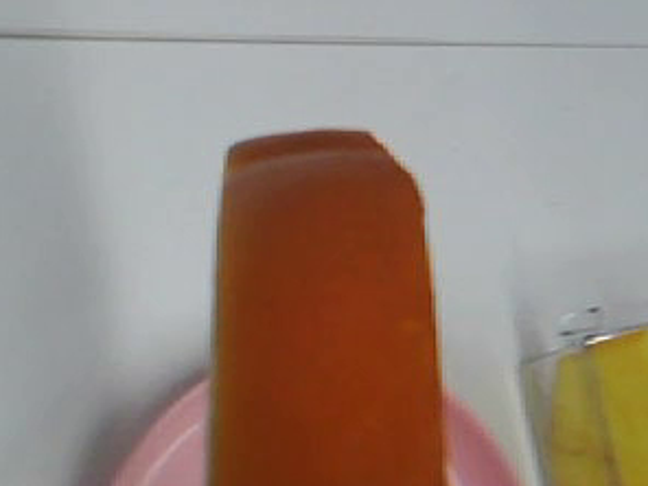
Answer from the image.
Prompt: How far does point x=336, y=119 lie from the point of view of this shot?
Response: The camera is 0.497 metres from point x=336, y=119.

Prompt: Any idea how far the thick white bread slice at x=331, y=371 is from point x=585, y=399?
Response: That's roughly 0.418 metres.

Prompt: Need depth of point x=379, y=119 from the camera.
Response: Roughly 0.510 metres from the viewpoint.

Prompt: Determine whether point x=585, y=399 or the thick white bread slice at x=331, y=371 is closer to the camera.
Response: The thick white bread slice at x=331, y=371 is closer to the camera.

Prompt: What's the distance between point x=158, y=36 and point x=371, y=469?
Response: It's about 0.402 metres.

